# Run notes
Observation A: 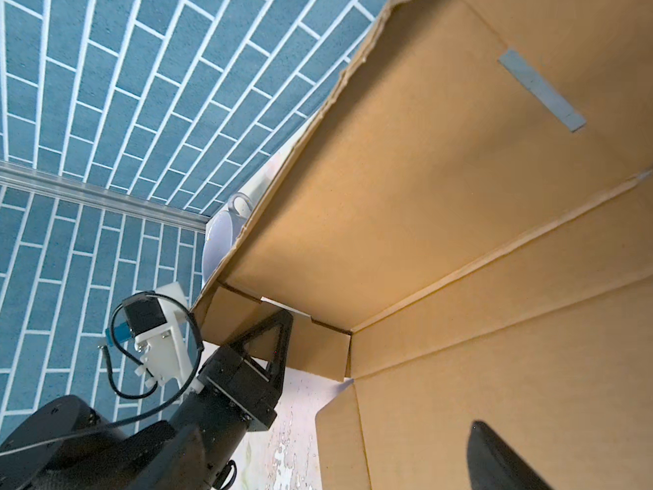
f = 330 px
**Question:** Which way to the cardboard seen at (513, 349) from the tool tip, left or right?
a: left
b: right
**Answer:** b

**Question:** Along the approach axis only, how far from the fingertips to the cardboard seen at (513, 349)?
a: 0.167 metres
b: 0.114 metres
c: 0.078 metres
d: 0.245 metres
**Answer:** b

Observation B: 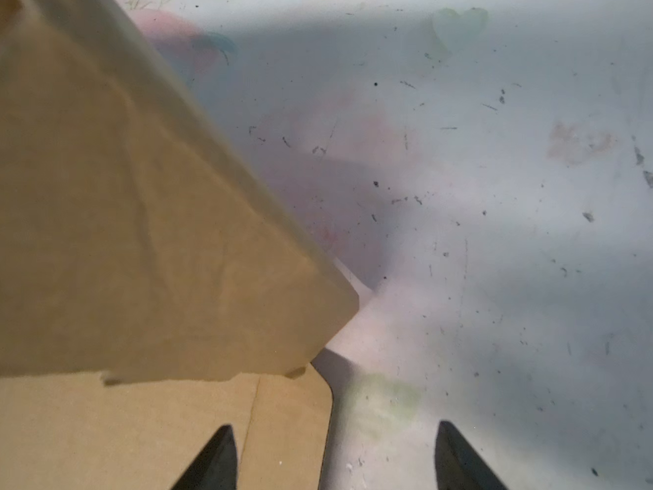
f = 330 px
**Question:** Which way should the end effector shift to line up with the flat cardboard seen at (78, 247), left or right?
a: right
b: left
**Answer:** b

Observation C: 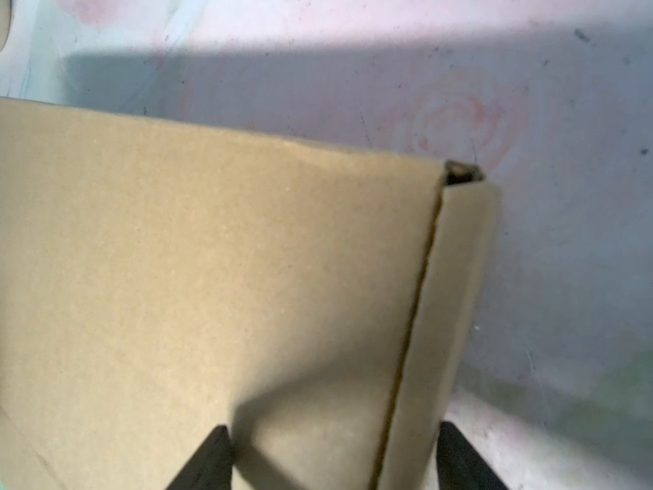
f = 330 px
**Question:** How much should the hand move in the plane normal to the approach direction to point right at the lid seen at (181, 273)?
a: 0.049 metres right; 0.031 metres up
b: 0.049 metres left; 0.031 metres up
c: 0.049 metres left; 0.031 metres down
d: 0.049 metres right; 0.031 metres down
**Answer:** b

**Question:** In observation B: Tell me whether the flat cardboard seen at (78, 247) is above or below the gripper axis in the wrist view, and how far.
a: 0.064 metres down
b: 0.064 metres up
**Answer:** b

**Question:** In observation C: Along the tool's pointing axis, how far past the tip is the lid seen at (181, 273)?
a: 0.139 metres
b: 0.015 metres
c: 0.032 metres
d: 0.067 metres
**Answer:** c

